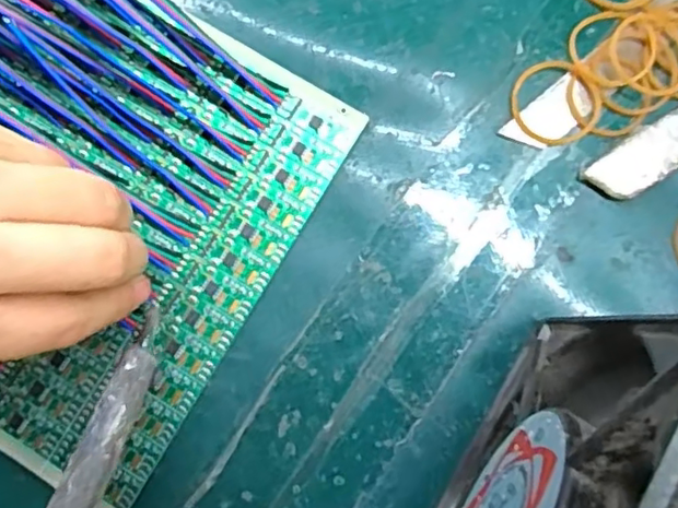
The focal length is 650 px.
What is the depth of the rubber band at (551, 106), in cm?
24.8
